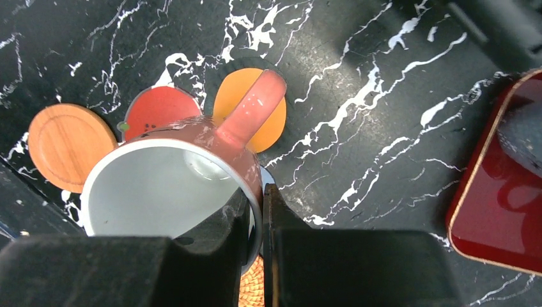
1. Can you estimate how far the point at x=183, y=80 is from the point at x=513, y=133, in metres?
0.271 m
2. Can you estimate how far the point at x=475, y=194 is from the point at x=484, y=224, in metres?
0.033 m
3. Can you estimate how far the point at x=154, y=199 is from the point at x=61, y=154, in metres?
0.180 m
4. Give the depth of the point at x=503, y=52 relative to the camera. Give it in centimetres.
22.1 cm
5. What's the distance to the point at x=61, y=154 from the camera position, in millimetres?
270 mm
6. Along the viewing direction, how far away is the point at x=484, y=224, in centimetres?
25.7 cm
